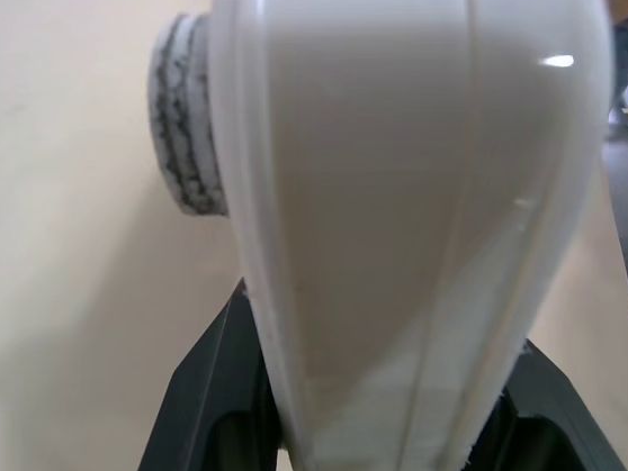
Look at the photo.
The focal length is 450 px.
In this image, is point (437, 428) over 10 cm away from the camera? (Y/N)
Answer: N
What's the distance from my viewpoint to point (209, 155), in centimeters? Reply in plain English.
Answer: The distance between the lens and point (209, 155) is 6.1 cm.
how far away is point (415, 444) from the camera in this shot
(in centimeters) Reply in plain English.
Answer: The camera's distance to point (415, 444) comes out to 6.3 cm.
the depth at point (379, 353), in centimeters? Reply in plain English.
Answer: The depth at point (379, 353) is 5.6 cm.
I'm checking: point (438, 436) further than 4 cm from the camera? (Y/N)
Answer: Y
